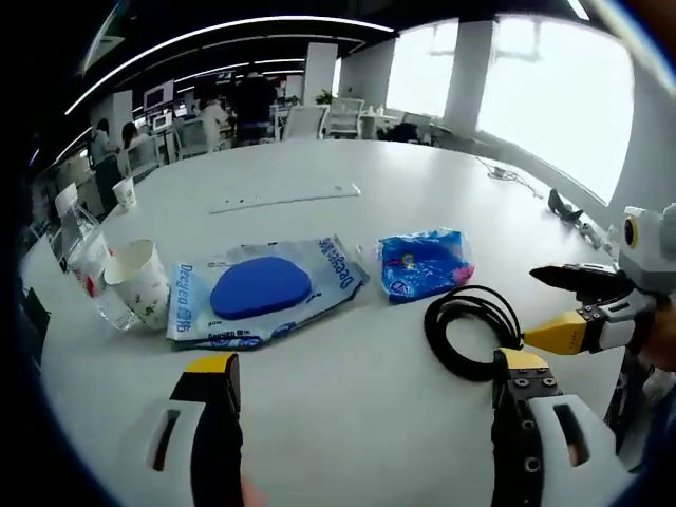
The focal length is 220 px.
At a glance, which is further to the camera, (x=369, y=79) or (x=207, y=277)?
(x=369, y=79)

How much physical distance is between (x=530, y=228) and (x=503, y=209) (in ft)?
0.307

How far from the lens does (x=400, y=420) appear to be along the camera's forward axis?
0.142 m

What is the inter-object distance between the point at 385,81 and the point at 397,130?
2050mm

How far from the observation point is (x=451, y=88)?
2098 mm

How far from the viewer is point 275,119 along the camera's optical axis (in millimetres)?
2225

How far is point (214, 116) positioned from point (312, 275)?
97.11 inches

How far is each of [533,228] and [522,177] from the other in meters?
0.823

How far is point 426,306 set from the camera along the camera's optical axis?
23.6 centimetres

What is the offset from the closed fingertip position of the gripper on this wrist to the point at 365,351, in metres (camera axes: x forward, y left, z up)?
(0.066, -0.010, -0.032)

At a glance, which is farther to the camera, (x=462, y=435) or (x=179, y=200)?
(x=179, y=200)

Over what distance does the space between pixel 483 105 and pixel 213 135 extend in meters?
2.936

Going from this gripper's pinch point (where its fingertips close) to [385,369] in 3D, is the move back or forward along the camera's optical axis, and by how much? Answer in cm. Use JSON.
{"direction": "forward", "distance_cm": 5.3}

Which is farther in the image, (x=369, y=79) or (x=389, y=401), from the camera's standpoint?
(x=369, y=79)

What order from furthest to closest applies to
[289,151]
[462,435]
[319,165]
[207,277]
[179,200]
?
[289,151] → [319,165] → [179,200] → [207,277] → [462,435]

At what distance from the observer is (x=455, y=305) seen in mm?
234

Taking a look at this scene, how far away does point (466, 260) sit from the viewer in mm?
277

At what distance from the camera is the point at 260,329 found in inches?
7.32

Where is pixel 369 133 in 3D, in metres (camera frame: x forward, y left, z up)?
(2.783, -0.154, 1.773)

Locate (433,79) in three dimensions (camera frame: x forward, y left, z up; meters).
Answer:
(2.350, -1.108, 2.648)

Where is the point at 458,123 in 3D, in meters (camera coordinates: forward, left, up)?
(2.191, -1.250, 1.699)

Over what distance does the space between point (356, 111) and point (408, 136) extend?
0.971 metres

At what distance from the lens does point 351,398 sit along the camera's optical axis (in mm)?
155

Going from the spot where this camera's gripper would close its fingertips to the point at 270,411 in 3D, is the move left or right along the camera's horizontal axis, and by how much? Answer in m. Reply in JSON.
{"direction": "left", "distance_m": 0.066}

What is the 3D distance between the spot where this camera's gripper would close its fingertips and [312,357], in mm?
75

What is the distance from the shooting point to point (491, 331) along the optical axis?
8.40 inches

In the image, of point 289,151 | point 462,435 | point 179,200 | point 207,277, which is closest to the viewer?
point 462,435
